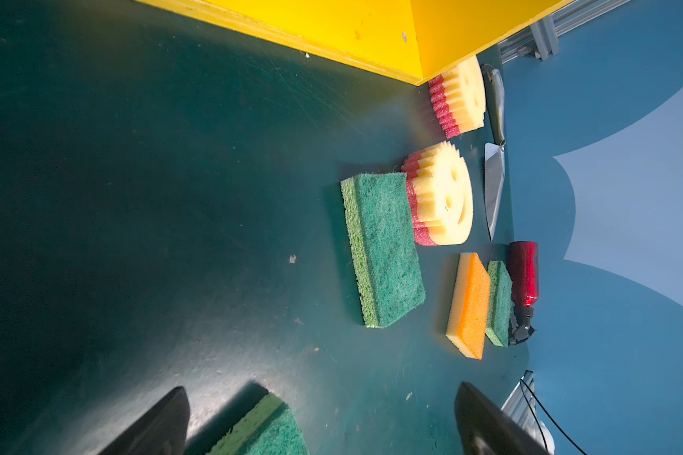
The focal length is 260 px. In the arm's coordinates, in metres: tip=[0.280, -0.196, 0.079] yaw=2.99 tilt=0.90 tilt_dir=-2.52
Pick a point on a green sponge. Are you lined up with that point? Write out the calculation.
Green sponge: pixel (376, 200)
Going straight down, the gripper lands at: (231, 358)
Offset right in the image ≈ 0.106 m
Offset up in the image ≈ 0.097 m
Image right, in the arm's axes = (cos(yaw), sin(yaw)) = (cos(2.99), sin(2.99)) = (-0.989, 0.151)
Image up, in the arm's axes = (-sin(yaw), cos(yaw)) = (-0.151, -0.989)
Move = offset right × image right + offset up × image up = 0.106 × (-0.989, 0.151) + 0.097 × (-0.151, -0.989) = (-0.119, -0.080) m
New position = tip + move = (0.280, -0.196) + (-0.119, -0.080) = (0.161, -0.276) m
Distance to move = √((-0.119)² + (-0.080)²) = 0.143 m
Lined up (within 0.02 m)? 0.143 ≥ 0.02, so no
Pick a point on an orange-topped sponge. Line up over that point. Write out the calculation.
Orange-topped sponge: pixel (467, 320)
Going straight down, the gripper lands at: (231, 358)
Offset right in the image ≈ 0.295 m
Offset up in the image ≈ -0.009 m (as if seen from straight overhead; perspective puts the point's pixel above the landing spot)
Image right, in the arm's axes = (cos(yaw), sin(yaw)) = (cos(2.99), sin(2.99)) = (-0.989, 0.151)
Image up, in the arm's axes = (-sin(yaw), cos(yaw)) = (-0.151, -0.989)
Move = offset right × image right + offset up × image up = 0.295 × (-0.989, 0.151) + (-0.009) × (-0.151, -0.989) = (-0.290, 0.053) m
New position = tip + move = (0.280, -0.196) + (-0.290, 0.053) = (-0.010, -0.143) m
Distance to move = √((-0.290)² + 0.053²) = 0.295 m
Lined up already (within 0.02 m)? 0.295 ≥ 0.02, so no
